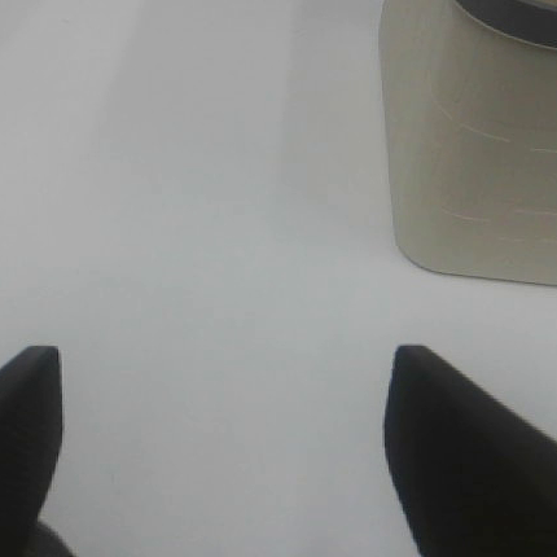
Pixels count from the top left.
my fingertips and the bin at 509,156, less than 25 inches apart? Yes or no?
Yes.

